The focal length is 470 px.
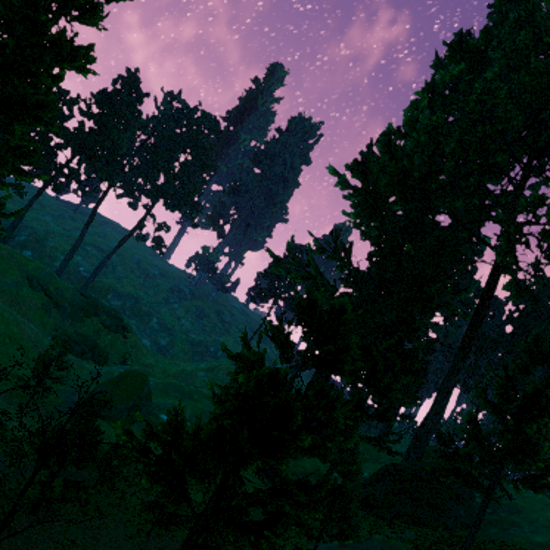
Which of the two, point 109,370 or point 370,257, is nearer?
point 370,257

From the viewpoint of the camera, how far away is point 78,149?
72912mm

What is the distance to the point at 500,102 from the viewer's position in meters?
37.3

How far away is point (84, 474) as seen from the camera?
28793 mm

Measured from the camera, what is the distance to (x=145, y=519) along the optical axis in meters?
26.4

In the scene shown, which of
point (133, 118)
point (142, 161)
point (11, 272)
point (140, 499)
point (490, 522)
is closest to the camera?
point (140, 499)

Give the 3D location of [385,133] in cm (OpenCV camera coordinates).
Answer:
(1337, -1629, 5713)

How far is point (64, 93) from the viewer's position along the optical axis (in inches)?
2889

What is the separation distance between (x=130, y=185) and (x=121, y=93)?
44.8 feet

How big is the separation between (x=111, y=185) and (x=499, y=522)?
71.2m

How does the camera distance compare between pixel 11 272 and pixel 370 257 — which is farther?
pixel 11 272

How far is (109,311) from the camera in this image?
70.3 meters

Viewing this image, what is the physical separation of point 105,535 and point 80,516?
2.04 metres

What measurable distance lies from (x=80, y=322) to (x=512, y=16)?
62.3 m

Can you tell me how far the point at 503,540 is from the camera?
31.4 meters

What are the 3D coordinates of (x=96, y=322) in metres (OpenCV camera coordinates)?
(-24.05, 7.07, 68.77)

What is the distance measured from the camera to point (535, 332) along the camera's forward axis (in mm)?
30538

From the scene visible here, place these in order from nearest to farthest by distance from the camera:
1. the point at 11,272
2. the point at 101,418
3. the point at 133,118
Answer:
the point at 101,418 < the point at 11,272 < the point at 133,118

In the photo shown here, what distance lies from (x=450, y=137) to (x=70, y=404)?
1726 inches

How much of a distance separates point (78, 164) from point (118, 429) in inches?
2499

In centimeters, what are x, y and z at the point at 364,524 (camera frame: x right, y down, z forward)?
(672, 1872, 3259)

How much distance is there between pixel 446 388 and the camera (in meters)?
40.3
